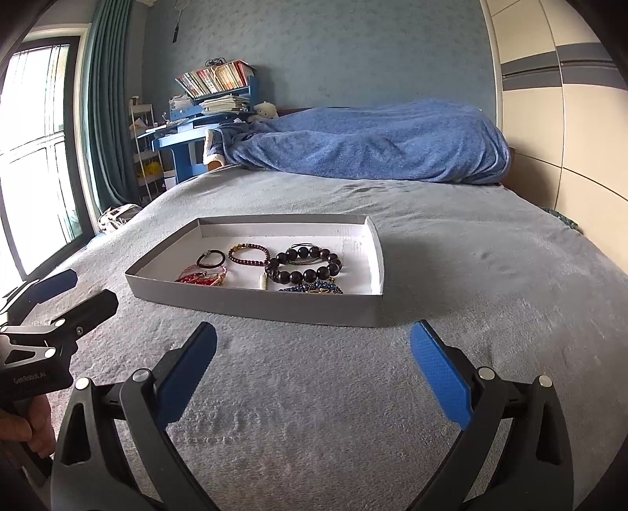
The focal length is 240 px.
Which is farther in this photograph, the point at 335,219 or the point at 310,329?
the point at 335,219

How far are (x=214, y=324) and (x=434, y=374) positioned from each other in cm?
19.9

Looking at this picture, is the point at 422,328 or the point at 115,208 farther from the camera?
the point at 115,208

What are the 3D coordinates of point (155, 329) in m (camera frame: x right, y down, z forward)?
(-0.161, 0.074, 0.205)

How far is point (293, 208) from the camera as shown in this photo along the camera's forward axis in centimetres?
53.0

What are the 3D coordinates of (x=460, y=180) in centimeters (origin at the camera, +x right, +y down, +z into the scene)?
(59.1, -30.6, 79.0)

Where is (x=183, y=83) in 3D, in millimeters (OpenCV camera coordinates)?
(-1008, -1374, 1325)

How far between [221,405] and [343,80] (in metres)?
1.90

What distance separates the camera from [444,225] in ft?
1.39

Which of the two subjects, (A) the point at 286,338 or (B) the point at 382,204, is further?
(B) the point at 382,204

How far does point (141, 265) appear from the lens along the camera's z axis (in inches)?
10.35

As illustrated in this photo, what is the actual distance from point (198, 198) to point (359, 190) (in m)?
0.47

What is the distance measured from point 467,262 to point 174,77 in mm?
2465

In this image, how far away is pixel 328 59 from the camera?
1328 millimetres

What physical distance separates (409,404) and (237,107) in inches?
59.30

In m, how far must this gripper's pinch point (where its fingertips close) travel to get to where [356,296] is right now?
0.07

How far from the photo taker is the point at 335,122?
106.6cm

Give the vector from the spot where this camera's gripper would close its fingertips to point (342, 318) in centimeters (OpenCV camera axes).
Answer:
(2.6, 1.6, 7.4)

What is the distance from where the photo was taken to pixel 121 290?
0.27m

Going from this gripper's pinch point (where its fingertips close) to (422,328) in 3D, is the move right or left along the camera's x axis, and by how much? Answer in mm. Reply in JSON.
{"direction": "right", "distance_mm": 51}

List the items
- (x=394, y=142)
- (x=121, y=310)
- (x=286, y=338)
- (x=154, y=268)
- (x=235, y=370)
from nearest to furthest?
1. (x=235, y=370)
2. (x=286, y=338)
3. (x=121, y=310)
4. (x=154, y=268)
5. (x=394, y=142)

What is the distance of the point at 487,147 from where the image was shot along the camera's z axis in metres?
0.69

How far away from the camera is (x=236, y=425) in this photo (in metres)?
0.13

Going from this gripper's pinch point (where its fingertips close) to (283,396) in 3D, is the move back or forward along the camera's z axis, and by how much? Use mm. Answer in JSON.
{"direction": "forward", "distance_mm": 20}

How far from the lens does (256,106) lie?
4.846ft

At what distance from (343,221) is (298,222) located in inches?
2.70

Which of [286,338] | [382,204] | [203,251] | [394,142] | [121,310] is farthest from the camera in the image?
[394,142]
